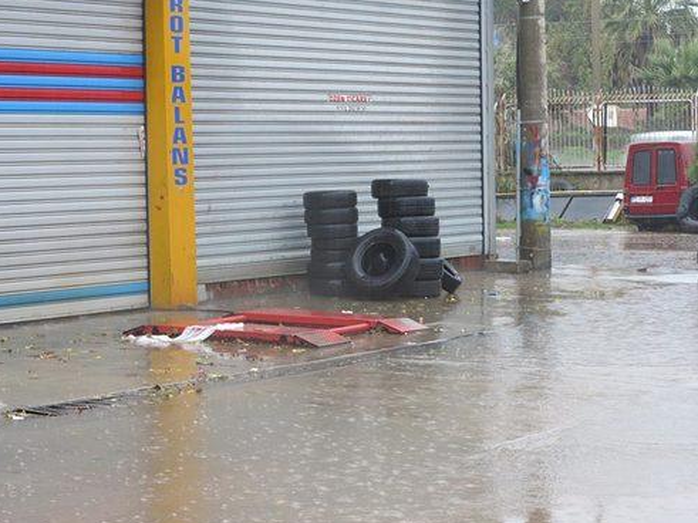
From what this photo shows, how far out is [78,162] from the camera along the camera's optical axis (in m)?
16.0

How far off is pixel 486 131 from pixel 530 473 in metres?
13.7

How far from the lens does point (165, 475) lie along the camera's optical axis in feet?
27.4

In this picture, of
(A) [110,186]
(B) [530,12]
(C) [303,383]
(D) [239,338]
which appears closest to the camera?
(C) [303,383]

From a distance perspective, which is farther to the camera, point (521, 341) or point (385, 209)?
point (385, 209)

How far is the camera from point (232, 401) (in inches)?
428

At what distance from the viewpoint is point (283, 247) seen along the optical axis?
1846 cm

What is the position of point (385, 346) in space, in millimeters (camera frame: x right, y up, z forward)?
(315, -720, 13493)

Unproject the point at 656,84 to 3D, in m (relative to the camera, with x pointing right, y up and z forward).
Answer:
(9.90, 5.71, 51.06)

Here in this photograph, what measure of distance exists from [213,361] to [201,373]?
2.01 ft

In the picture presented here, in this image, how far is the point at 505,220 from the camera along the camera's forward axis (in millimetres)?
33777

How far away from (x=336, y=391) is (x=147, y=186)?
6146 millimetres

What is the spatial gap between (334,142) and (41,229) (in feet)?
15.5

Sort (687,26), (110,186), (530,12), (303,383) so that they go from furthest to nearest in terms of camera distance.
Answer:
(687,26) → (530,12) → (110,186) → (303,383)

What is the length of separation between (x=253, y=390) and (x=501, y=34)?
5446 cm

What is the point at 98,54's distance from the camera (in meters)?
16.2

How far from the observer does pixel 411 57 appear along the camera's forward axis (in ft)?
66.7

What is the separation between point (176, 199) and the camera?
1669 centimetres

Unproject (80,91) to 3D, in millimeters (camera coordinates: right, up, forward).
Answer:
(-2696, 1705, 16012)

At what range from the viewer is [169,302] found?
55.0 ft

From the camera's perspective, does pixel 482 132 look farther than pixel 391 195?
Yes

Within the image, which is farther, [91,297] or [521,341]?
[91,297]

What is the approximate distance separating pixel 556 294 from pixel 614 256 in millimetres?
6268
